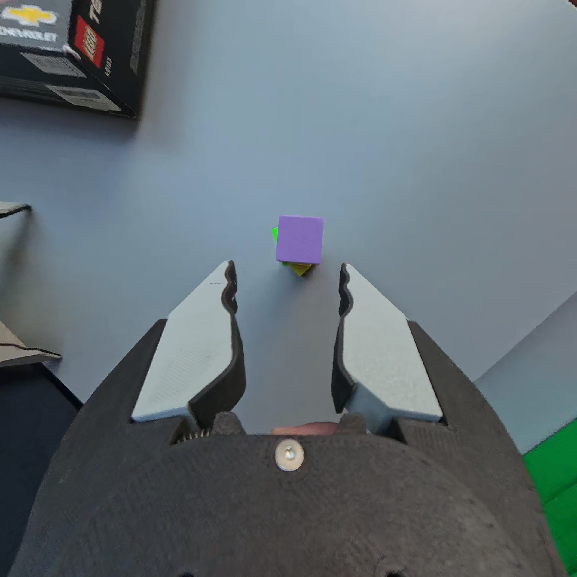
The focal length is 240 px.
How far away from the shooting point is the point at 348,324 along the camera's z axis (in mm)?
92

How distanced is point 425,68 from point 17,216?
0.431 meters

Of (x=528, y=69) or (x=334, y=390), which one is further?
(x=528, y=69)

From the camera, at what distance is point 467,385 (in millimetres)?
68

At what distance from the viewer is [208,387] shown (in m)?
0.066

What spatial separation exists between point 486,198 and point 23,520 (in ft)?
1.497

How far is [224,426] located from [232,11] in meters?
0.338

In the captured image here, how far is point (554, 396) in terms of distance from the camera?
0.274 meters

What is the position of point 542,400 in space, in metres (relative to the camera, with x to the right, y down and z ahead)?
(0.290, 0.128, 0.276)

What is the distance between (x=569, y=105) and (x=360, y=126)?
0.172 meters

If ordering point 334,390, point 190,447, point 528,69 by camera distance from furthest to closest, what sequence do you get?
1. point 528,69
2. point 334,390
3. point 190,447

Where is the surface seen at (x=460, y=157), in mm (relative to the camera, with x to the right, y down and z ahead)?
(153, -116, 215)

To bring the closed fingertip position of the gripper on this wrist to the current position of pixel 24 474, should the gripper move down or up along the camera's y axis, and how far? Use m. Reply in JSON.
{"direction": "down", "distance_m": 0.170}

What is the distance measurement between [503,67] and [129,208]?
0.366 m

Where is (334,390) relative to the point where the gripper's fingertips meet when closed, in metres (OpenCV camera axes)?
(0.016, 0.047, -0.074)

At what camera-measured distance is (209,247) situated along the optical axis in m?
0.244

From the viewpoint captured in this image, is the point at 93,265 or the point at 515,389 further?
the point at 515,389

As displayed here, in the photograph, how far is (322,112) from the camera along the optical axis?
0.737 feet

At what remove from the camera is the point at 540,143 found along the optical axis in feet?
0.683

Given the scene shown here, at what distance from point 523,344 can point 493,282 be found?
117 millimetres

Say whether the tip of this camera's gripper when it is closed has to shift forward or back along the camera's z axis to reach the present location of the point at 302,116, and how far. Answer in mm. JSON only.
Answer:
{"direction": "forward", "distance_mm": 74}

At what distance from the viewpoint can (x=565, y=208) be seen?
0.687 feet

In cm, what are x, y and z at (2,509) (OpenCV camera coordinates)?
(-21.4, 16.5, 18.1)

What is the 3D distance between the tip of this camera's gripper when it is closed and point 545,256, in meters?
0.236

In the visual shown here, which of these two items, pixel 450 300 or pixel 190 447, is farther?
pixel 450 300

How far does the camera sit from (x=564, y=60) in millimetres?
202

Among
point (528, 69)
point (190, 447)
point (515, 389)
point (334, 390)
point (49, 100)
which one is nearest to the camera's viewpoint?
point (190, 447)
